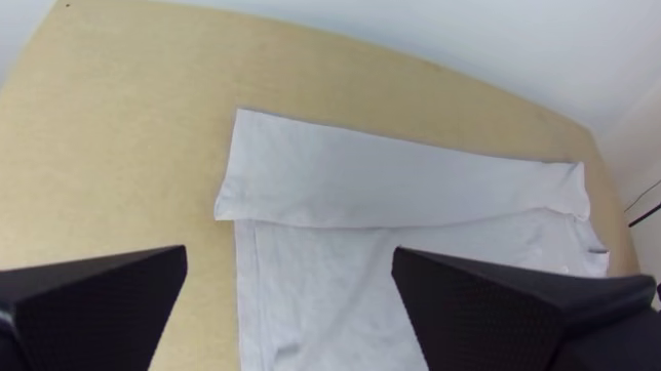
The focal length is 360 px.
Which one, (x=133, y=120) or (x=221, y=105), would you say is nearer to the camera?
(x=133, y=120)

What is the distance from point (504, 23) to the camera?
53.8cm

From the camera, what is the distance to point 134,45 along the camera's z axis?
1.151 feet

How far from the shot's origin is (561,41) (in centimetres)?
58.1

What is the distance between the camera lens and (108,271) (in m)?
0.060

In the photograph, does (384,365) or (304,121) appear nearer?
(384,365)

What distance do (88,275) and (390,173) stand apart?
369 mm

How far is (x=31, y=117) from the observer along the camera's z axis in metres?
0.259

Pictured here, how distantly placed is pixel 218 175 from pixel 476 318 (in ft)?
0.948

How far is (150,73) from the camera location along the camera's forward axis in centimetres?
34.2

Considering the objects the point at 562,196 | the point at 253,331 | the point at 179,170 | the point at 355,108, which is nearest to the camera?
the point at 253,331

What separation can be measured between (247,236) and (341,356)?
5.32 inches

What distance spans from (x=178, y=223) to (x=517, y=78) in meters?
0.713

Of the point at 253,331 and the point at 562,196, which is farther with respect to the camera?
the point at 562,196

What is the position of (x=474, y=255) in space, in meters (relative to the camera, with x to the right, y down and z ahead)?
(0.170, 0.083, 0.387)

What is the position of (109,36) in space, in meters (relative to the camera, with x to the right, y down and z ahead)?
(-0.265, -0.181, 0.342)

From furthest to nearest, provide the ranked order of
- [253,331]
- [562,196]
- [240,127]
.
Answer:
[562,196], [240,127], [253,331]

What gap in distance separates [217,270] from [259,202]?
0.077 metres

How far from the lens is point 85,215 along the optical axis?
249 mm

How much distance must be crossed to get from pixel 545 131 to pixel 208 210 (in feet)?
2.252

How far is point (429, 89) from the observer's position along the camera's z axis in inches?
20.89

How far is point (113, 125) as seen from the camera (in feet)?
0.974

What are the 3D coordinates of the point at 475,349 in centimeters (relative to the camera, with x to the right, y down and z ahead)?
(3.2, 3.6, 6.7)
